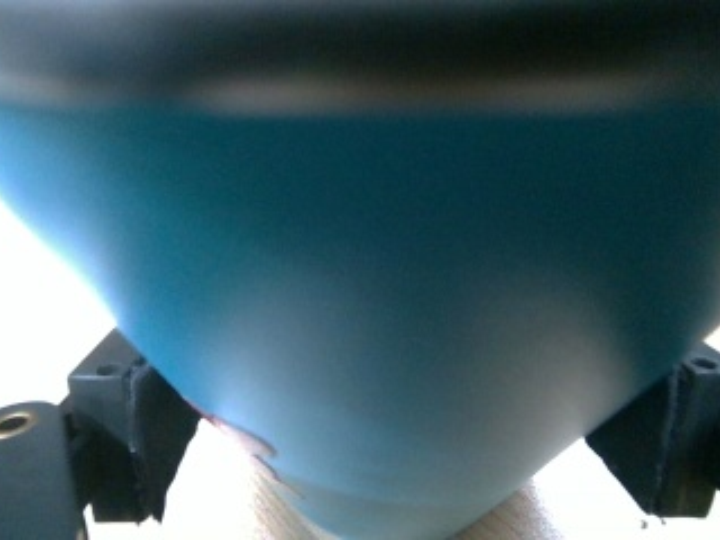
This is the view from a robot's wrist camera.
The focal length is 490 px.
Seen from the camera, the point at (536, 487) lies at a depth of 11.2 cm.
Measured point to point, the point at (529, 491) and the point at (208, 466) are 7.4 cm apart.
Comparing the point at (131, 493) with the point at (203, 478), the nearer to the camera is the point at (131, 493).
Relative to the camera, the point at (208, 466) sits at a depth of 11.3 cm.
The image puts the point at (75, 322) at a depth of 14.4 cm.
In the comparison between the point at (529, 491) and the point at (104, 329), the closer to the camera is the point at (529, 491).
